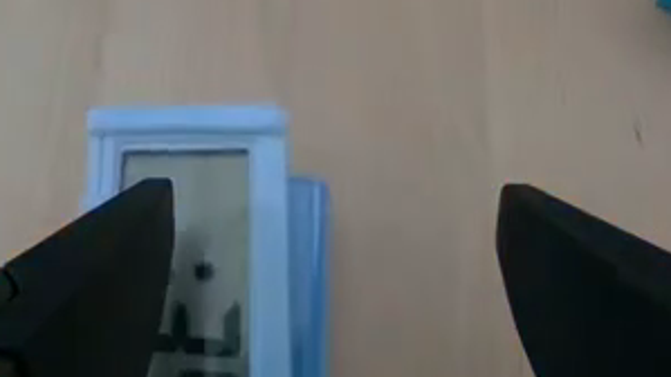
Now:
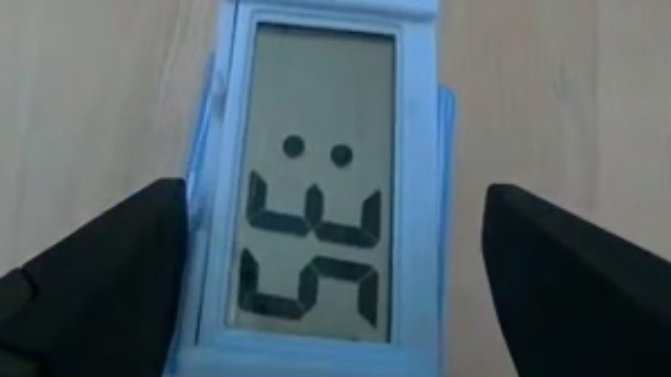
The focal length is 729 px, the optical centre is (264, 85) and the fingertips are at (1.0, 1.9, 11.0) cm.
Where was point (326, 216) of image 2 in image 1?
[191, 331]
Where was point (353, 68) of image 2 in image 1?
[212, 184]
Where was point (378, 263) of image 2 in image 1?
[239, 372]
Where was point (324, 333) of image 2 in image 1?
out of view
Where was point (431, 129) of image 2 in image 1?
[282, 237]
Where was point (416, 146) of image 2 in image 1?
[268, 256]
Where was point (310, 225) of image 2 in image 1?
[178, 341]
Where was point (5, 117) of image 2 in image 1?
out of view
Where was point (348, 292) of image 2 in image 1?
out of view
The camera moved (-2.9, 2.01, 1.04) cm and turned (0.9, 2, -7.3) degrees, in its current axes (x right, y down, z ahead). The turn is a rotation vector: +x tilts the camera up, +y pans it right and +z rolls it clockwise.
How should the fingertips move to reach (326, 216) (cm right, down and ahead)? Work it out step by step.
Match in image 1: (191, 331)
Lens distortion: small
Without the rotation = (191, 331) rotated by (-0.9, -2, 7.3) degrees = (133, 332)
Parallax in x = 133 - 326 = -193 px
Pixels from centre = 133 - 264 = -131 px
Depth = (focal length · move right - pixels from centre · move ahead) / parallax = (729 · (-2.9) - (-131) · 1.04) / (-193) = (-2114.1 - (-136.24)) / (-193) = -1977.86 / (-193) = 10.2 cm
Right of the camera = (x - centre x) · depth / focal length = (326 - 264) · 10.2 / 729 = 0.9 cm
Down from the camera = (y - centre y) · depth / focal length = (216 - 85) · 10.2 / 729 = 1.8 cm
From the fingertips = (right, down, depth) - fingertips = (0.9, 1.8, 10.2) - (1.0, 1.9, 11.0) = (-0.1, -0.1, -0.8) cm
Would the fingertips close on that exact spot? yes
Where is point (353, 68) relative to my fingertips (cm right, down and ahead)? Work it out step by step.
Match in image 1: (212, 184)
Lens distortion: small
Without the rotation = (212, 184) rotated by (-0.9, -2, 7.3) degrees = (173, 187)
Parallax in x = 173 - 353 = -180 px
Pixels from centre = 173 - 264 = -91 px
Depth = (focal length · move right - pixels from centre · move ahead) / parallax = (729 · (-2.9) - (-91) · 1.04) / (-180) = (-2114.1 - (-94.64)) / (-180) = -2019.46 / (-180) = 11.2 cm
Right of the camera = (x - centre x) · depth / focal length = (353 - 264) · 11.2 / 729 = 1.4 cm
Down from the camera = (y - centre y) · depth / focal length = (68 - 85) · 11.2 / 729 = -0.3 cm
From the fingertips = (right, down, depth) - fingertips = (1.4, -0.3, 11.2) - (1.0, 1.9, 11.0) = (0.4, -2.2, 0.2) cm
Would the fingertips close on that exact spot? no
